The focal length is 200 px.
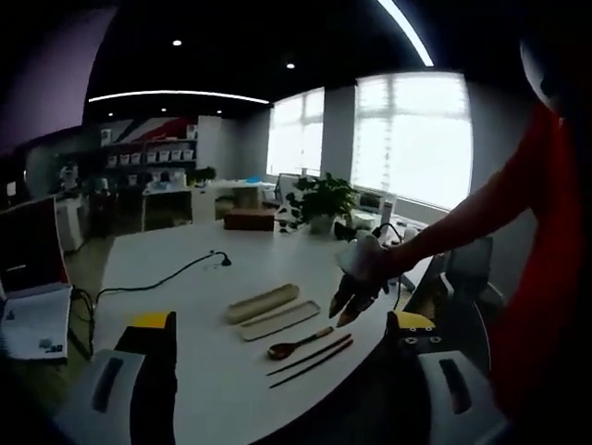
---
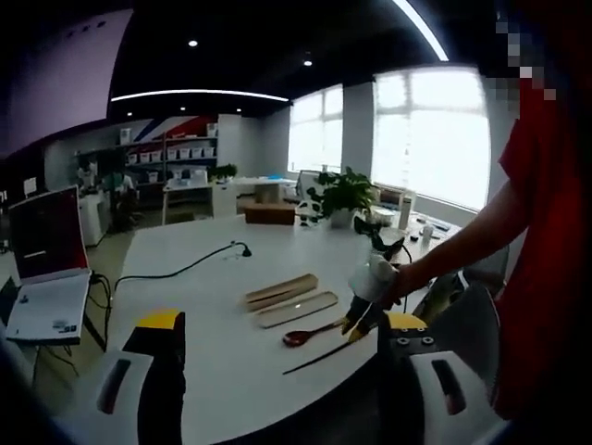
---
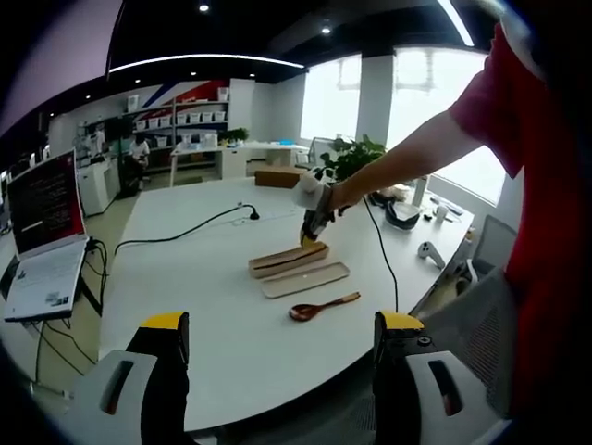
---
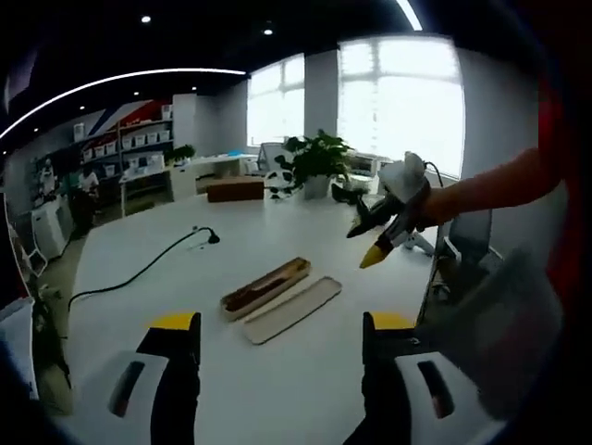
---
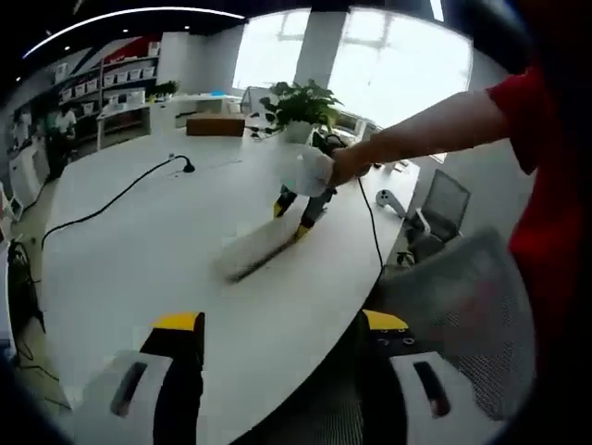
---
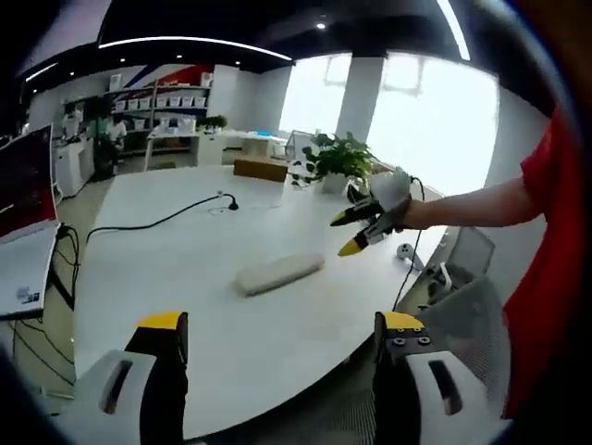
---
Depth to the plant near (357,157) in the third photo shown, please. The depth of the plant near (357,157) in the third photo shown is 1.01 m.
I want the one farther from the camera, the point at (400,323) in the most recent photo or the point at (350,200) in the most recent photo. Between the point at (400,323) in the most recent photo and the point at (350,200) in the most recent photo, the one lying at greater depth is the point at (350,200) in the most recent photo.
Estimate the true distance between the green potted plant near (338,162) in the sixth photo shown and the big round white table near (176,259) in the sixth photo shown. From the green potted plant near (338,162) in the sixth photo shown to the big round white table near (176,259) in the sixth photo shown it is 0.93 m.
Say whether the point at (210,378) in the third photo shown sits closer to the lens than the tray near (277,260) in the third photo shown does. Yep
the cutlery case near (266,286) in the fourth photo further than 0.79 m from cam Nope
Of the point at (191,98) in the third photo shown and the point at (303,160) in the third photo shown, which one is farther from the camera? Of the point at (303,160) in the third photo shown and the point at (191,98) in the third photo shown, the one farther from the camera is the point at (191,98) in the third photo shown.
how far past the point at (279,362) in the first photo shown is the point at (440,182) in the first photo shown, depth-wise The point at (440,182) in the first photo shown sits deeper in the scene than the point at (279,362) in the first photo shown, by 1.56 m.
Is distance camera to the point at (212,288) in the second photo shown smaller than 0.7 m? Yep
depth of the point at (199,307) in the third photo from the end Relative to the camera, the point at (199,307) in the third photo from the end sits at a depth of 0.35 m.
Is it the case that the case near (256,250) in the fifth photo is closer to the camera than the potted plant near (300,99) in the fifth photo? Yep
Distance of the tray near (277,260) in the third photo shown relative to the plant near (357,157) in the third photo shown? The real-world distance between the plant near (357,157) in the third photo shown and the tray near (277,260) in the third photo shown is approximately 0.80 m.
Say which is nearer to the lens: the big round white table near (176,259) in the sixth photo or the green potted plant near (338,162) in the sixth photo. Of the big round white table near (176,259) in the sixth photo and the green potted plant near (338,162) in the sixth photo, the camera is closer to the big round white table.
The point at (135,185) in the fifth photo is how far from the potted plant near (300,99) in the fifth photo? The distance from the potted plant near (300,99) in the fifth photo to the point at (135,185) in the fifth photo is 0.84 m.
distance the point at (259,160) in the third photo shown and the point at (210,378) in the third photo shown The Euclidean distance from the point at (259,160) in the third photo shown to the point at (210,378) in the third photo shown measures 5.34 m.
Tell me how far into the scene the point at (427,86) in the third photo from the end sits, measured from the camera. The distance from the camera to the point at (427,86) in the third photo from the end is 1.48 m.
